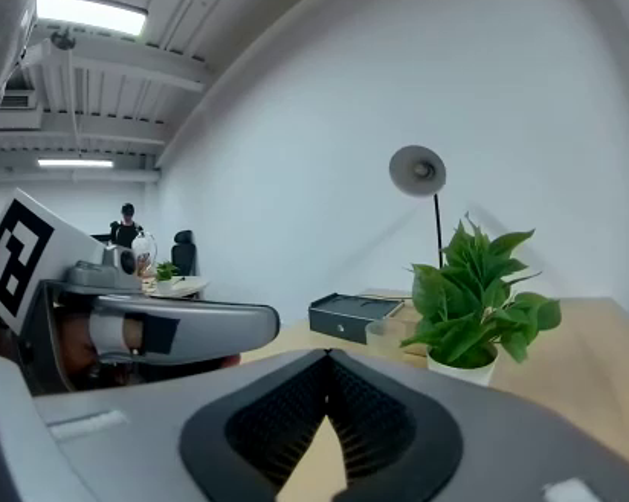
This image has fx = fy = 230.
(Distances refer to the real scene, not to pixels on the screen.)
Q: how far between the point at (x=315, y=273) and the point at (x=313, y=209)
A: About 0.4 metres
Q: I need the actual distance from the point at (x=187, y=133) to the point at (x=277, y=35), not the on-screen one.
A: About 1.9 metres
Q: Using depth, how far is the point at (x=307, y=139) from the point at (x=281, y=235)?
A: About 0.6 metres
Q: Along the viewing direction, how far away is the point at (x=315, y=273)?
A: About 1.3 metres
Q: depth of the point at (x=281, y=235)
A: About 1.5 metres
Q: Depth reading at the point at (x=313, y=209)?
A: About 1.3 metres
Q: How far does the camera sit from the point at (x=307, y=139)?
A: About 1.2 metres
